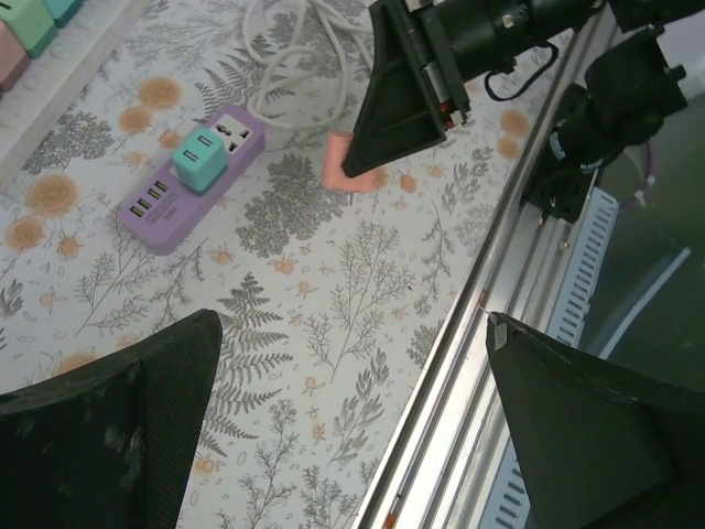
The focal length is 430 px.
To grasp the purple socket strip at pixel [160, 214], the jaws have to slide left.
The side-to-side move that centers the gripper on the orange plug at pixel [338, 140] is 11mm to the left.
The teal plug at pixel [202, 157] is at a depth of 351mm.
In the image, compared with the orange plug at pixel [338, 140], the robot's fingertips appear lower.
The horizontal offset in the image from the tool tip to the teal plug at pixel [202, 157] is 123mm to the left.
